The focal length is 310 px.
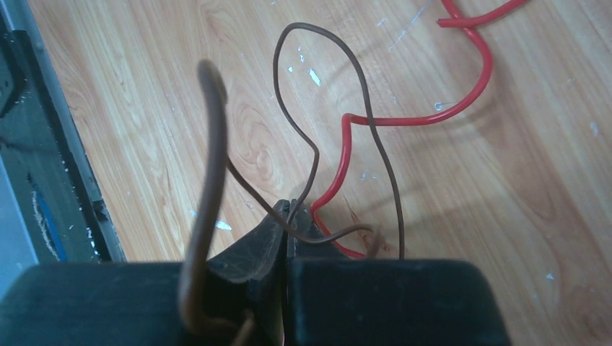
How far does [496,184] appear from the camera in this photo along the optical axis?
108 mm

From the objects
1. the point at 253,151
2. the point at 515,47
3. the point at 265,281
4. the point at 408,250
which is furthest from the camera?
the point at 253,151

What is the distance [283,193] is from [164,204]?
9.9cm

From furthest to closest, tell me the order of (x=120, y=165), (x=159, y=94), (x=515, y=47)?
(x=120, y=165) → (x=159, y=94) → (x=515, y=47)

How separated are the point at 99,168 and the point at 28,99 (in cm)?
12.4

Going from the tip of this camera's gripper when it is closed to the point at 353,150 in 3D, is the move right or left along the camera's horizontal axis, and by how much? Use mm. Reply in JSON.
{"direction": "right", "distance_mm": 28}

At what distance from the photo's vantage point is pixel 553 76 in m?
0.096

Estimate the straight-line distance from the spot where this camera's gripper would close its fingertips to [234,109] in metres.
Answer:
0.062

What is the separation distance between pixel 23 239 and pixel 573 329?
46.5cm

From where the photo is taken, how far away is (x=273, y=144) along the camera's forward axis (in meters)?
0.155

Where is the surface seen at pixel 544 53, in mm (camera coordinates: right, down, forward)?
(76, -37, 97)

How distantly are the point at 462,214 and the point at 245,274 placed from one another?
8.8cm

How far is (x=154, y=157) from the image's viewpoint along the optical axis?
8.14 inches

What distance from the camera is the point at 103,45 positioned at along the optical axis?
0.219 metres

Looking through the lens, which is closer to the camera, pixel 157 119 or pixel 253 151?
pixel 253 151

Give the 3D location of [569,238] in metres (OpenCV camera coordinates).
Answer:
(0.087, 0.022, 0.100)

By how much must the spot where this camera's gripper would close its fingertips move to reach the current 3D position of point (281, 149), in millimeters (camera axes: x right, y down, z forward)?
(-5, -29, 4)

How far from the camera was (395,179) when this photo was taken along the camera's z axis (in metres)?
0.126

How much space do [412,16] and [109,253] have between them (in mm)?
287

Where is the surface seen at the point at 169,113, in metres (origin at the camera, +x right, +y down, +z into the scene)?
(-0.083, -0.036, 0.192)

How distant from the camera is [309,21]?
0.446 feet

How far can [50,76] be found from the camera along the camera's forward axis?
0.277m

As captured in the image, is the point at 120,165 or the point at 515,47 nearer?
the point at 515,47

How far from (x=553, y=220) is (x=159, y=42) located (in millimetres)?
214

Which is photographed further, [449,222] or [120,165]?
[120,165]

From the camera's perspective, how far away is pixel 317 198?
146 millimetres

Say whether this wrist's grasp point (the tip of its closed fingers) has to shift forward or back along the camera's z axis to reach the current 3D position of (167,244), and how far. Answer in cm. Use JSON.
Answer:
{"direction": "forward", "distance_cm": 6.4}
